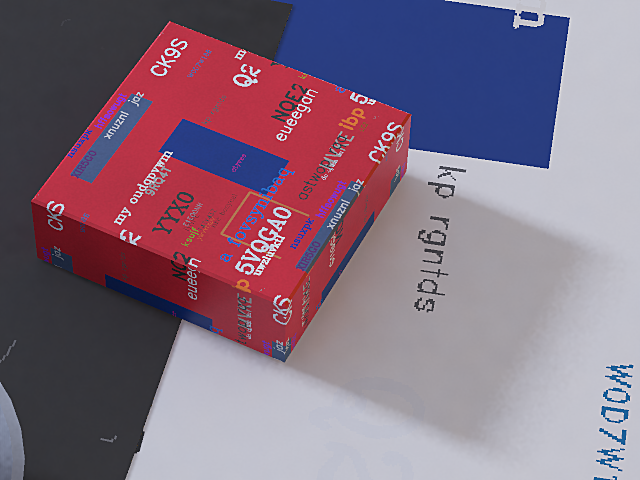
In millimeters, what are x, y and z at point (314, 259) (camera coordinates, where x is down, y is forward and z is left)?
(5, 633, 2)

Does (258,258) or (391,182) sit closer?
(258,258)

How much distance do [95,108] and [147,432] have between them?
12.3 centimetres

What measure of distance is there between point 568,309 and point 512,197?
0.147 feet

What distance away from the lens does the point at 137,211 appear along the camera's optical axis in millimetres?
642

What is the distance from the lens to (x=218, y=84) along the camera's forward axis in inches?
26.53

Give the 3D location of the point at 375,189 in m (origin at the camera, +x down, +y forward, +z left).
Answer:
(-0.015, 0.664, -0.016)

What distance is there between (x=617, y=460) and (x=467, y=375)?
4.9 centimetres

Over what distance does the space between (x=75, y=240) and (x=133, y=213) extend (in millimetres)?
20

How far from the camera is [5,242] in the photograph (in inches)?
26.33

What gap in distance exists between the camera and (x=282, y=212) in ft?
2.11

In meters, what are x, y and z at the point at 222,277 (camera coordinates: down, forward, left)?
(0.010, 0.628, 0.027)

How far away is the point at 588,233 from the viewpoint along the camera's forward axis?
677 millimetres

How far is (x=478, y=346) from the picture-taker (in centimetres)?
65.0

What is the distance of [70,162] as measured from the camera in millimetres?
653

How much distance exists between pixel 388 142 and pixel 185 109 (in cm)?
6.1

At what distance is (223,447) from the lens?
626mm

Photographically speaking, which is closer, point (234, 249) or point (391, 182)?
point (234, 249)

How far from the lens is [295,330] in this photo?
0.64 metres
